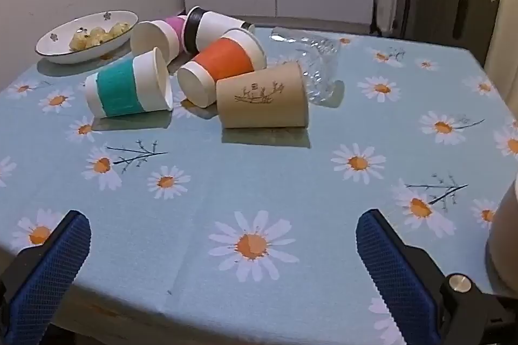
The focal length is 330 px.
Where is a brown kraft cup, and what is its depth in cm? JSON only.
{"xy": [261, 96], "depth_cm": 31.3}
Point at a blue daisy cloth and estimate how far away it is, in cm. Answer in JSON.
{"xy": [279, 176], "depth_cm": 29.5}
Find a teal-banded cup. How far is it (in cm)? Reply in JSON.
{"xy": [131, 85], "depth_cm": 35.1}
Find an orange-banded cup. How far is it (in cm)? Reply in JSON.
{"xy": [223, 68], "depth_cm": 36.8}
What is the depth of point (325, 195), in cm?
27.1
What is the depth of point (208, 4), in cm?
171.3
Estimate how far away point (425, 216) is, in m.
0.236
